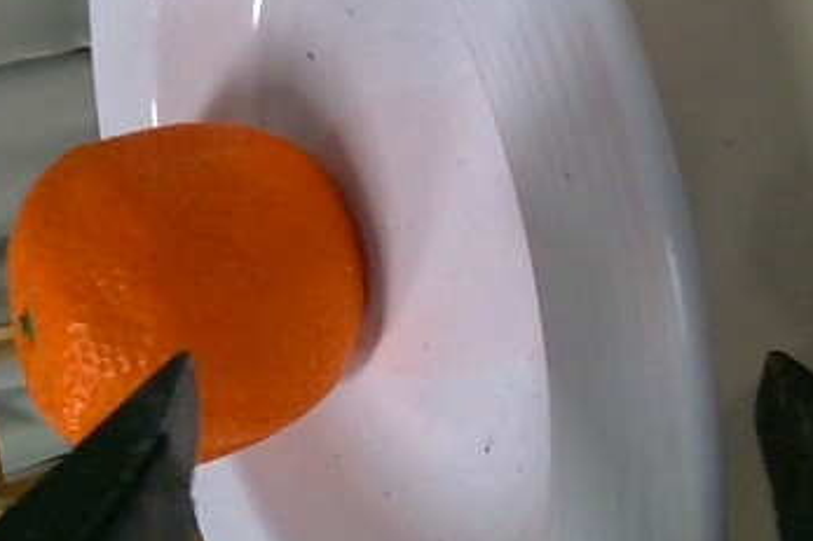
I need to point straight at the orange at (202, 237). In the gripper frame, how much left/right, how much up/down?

left 4.2 cm; down 2.8 cm

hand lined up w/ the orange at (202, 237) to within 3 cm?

no

